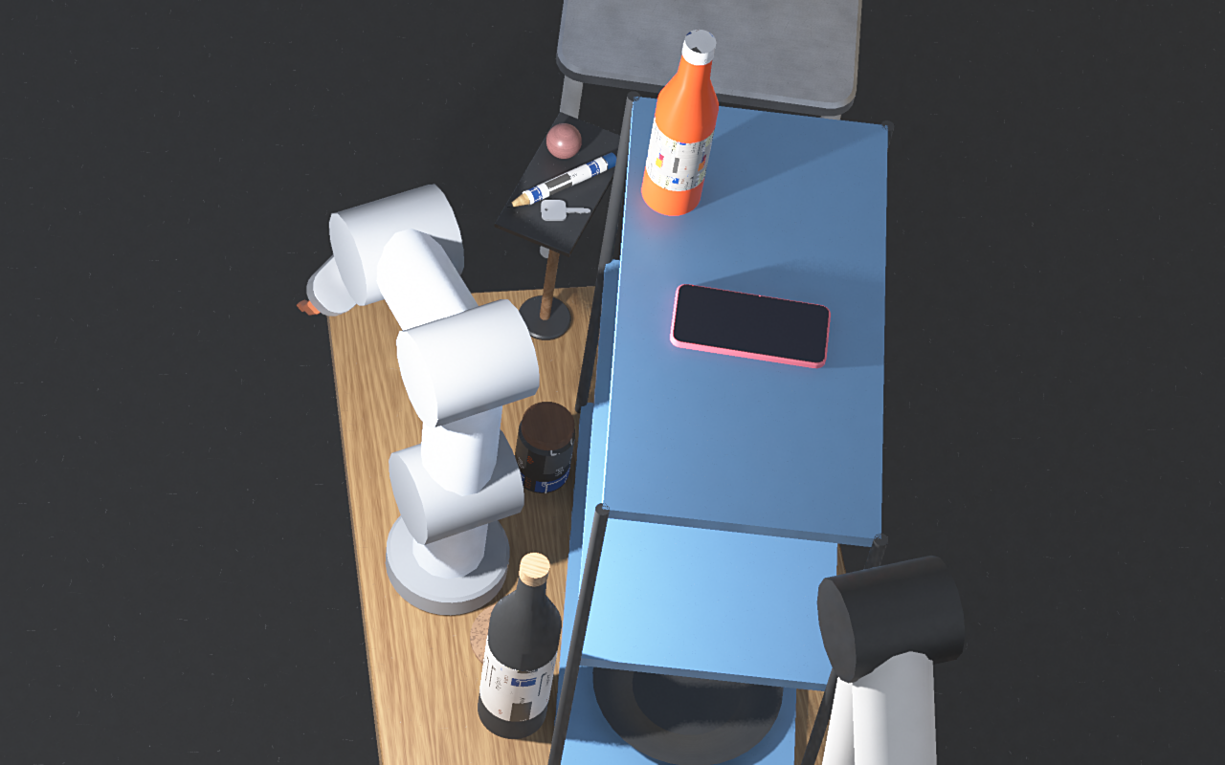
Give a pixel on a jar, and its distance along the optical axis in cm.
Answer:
[545, 447], 360.1 cm

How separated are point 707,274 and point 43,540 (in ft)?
5.76

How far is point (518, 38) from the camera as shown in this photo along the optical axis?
5.27 m

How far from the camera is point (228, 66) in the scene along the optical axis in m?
5.17

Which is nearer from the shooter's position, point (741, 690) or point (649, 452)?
point (649, 452)

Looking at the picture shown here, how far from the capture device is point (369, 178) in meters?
5.07

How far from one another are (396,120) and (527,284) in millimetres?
379

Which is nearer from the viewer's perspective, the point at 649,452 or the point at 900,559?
the point at 649,452

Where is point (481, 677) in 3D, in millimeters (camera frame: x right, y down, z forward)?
(-141, 318, 3456)

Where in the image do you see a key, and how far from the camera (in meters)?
[558,210], 3.577 meters

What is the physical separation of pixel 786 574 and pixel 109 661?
152.3 centimetres

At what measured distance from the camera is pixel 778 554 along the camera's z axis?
3.32 meters

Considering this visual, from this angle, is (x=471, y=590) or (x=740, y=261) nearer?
(x=740, y=261)

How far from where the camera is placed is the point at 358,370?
3753 millimetres

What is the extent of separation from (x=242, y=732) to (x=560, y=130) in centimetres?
126.5

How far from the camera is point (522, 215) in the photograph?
3571mm

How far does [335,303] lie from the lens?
11.686ft

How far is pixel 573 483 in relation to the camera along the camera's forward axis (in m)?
3.69

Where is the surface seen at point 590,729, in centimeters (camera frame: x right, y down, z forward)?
(-2.4, 37.8, 349.6)
